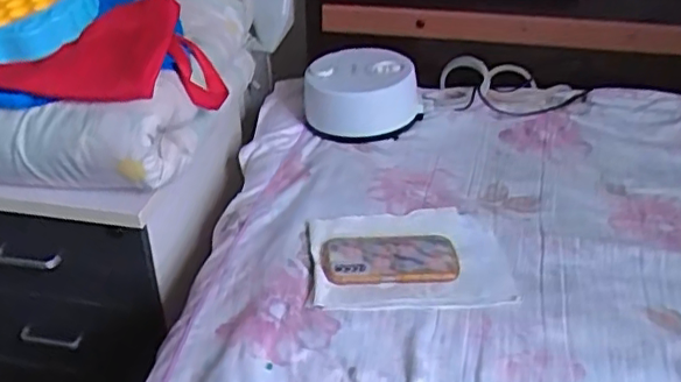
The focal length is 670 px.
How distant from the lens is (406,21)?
1.337m

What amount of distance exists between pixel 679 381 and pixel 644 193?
42.6 centimetres

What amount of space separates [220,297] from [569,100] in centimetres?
83.3

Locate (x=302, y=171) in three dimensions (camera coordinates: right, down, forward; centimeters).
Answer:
(-6.1, -3.1, 107.3)

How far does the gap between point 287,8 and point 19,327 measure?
72.8cm

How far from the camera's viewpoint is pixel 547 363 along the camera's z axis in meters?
0.745

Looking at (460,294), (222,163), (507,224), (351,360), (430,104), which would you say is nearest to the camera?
(351,360)

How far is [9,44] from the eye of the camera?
87.3 cm

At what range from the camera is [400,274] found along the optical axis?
0.847 metres

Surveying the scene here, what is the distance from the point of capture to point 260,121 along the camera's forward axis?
1.229m

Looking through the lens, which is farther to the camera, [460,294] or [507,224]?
[507,224]

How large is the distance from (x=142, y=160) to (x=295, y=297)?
0.265 meters

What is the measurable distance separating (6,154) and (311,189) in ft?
1.382

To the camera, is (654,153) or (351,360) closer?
(351,360)

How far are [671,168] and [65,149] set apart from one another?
96.9 cm

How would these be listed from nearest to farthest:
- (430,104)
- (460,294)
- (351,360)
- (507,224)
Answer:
(351,360) → (460,294) → (507,224) → (430,104)

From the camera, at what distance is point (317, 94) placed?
112.0 cm

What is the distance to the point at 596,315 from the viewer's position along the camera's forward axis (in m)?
0.795

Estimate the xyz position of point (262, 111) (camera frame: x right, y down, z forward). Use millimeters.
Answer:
(-148, -152, 1271)

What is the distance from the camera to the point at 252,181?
108.7 centimetres

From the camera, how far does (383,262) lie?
85.5 centimetres

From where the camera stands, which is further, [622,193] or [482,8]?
[482,8]

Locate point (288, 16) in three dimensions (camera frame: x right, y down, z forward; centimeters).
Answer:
(-10.2, -34.2, 131.0)
